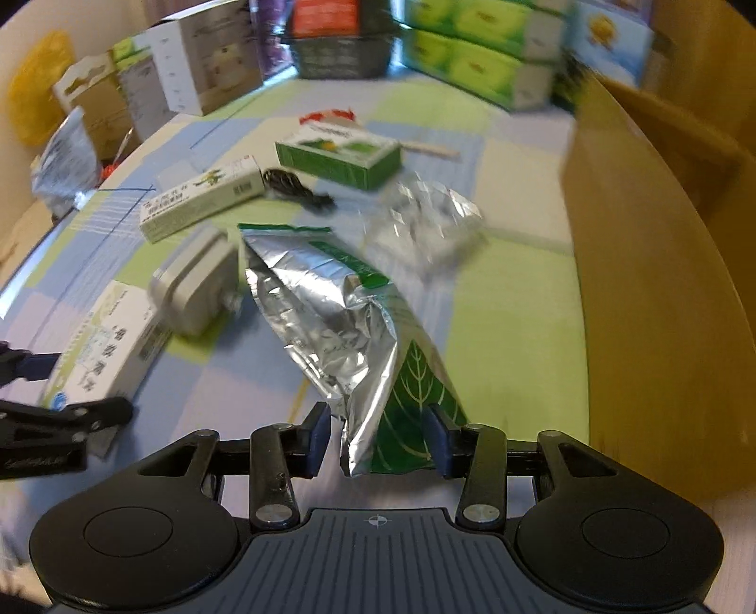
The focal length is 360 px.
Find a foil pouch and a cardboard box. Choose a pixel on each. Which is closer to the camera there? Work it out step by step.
Foil pouch: pixel (339, 316), depth: about 13.7 cm
Cardboard box: pixel (203, 47), depth: about 35.2 cm
Compare the depths: 13.7 < 35.2
Answer: foil pouch
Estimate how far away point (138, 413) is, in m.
0.192
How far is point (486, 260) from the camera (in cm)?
25.6
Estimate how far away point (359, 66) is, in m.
0.450
